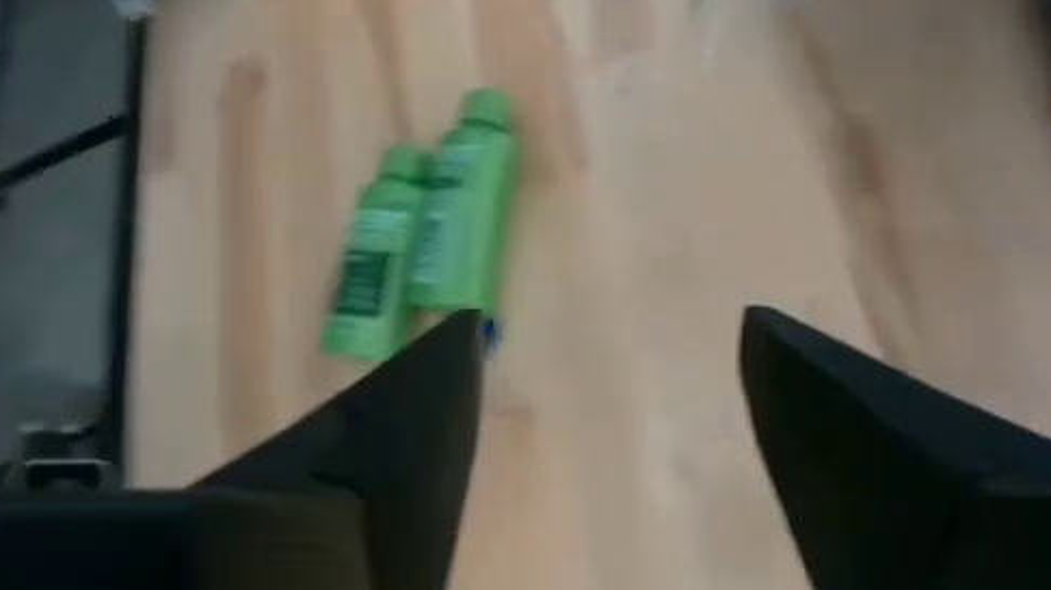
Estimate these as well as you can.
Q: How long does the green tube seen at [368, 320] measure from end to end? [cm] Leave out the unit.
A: 9.5
